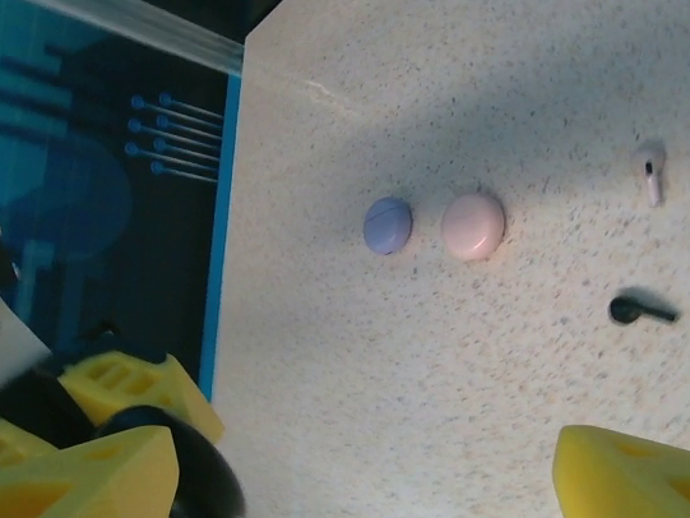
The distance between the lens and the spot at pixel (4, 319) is 183 millimeters.
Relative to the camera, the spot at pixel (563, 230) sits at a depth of 310 millimeters.
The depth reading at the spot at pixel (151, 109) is 770 millimeters.
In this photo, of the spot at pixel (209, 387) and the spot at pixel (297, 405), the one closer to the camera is the spot at pixel (297, 405).
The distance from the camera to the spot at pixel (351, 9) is 550 millimeters.
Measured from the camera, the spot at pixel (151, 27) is 758 millimeters away.
